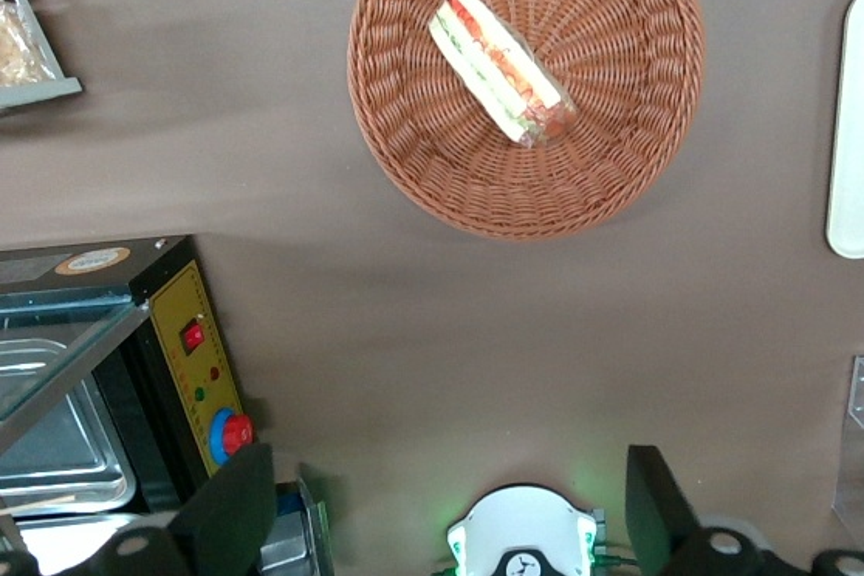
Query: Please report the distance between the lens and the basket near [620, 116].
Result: 54.7 cm
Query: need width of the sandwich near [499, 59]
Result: 5.5 cm
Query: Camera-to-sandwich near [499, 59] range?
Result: 45.7 cm
